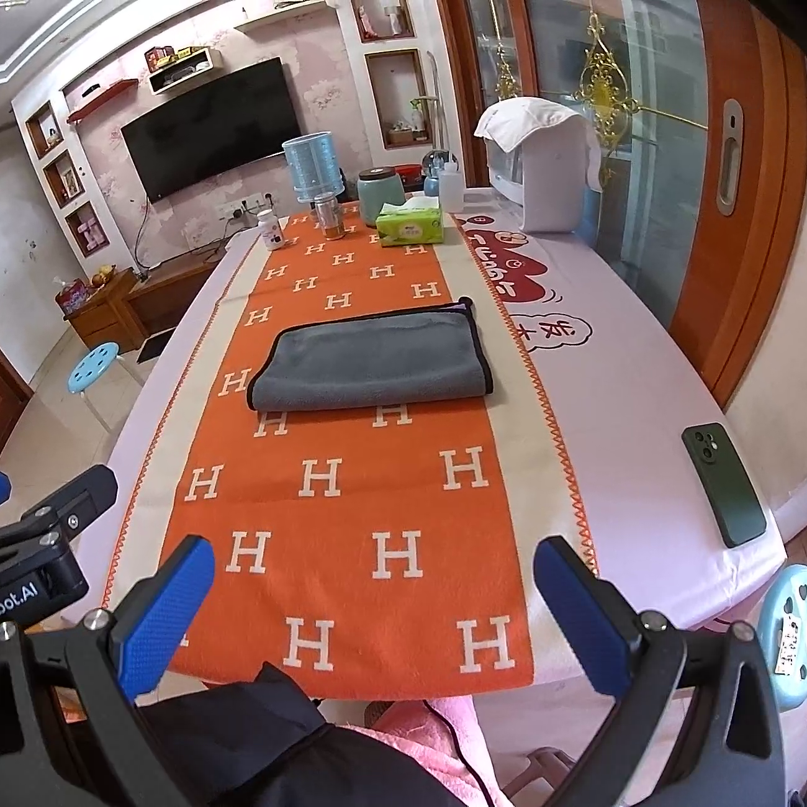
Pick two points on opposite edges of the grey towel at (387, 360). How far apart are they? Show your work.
Real span ≈ 29.8 cm
Endpoints: (249, 384), (481, 345)
Apparent span = √((481 − 249)² + (384 − 345)²) = 235 px
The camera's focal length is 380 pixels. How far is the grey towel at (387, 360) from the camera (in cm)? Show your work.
Depth = focal length × real span ÷ apparent span = 380 × 29.8 ÷ 235 = 48.2 cm
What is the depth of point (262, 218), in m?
0.79
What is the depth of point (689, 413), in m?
0.35
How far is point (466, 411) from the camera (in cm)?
41.9
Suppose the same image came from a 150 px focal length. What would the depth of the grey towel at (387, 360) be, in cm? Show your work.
Depth = focal length × real span ÷ apparent span = 150 × 29.8 ÷ 235 = 19.0 cm
